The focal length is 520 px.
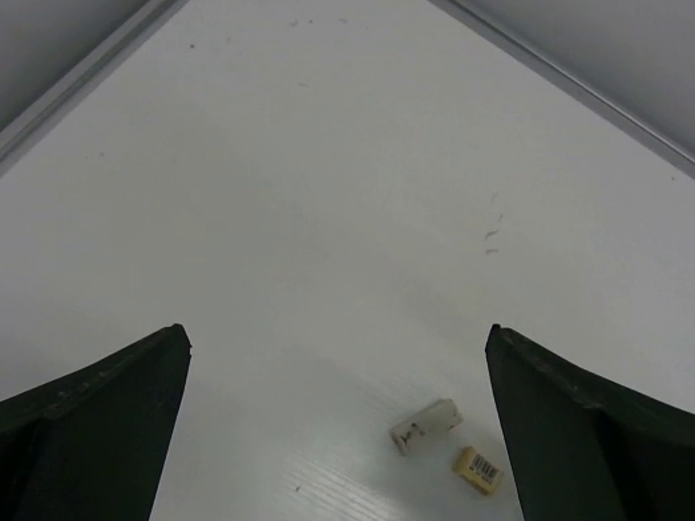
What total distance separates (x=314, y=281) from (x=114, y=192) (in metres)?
0.17

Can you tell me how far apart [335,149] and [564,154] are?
24.6cm

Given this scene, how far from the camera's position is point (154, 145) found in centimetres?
42.8

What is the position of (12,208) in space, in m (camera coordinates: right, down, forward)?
(-0.243, -0.038, 0.382)

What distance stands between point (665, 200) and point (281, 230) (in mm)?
417

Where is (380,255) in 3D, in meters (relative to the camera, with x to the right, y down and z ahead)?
(0.028, -0.004, 0.442)

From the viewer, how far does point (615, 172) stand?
0.55 meters

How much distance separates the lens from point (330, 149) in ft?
1.53

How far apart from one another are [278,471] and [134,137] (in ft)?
0.93

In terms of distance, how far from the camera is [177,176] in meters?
0.42

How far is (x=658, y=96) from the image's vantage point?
1.934 ft

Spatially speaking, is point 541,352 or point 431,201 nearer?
point 541,352

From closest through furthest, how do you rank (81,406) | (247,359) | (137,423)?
1. (81,406)
2. (137,423)
3. (247,359)

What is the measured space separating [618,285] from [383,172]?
0.25 meters

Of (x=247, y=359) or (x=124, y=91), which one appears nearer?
(x=247, y=359)

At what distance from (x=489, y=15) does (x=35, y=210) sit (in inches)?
20.21

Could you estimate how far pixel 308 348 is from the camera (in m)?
0.40

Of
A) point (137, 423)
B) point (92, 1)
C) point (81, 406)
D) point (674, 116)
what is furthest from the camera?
point (674, 116)

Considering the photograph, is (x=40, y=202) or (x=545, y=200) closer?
(x=40, y=202)

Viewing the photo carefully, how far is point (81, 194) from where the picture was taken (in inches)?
15.68

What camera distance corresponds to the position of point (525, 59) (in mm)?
588

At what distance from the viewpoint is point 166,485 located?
1.118 feet

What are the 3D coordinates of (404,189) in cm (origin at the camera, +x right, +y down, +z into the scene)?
(5.2, -6.4, 47.2)
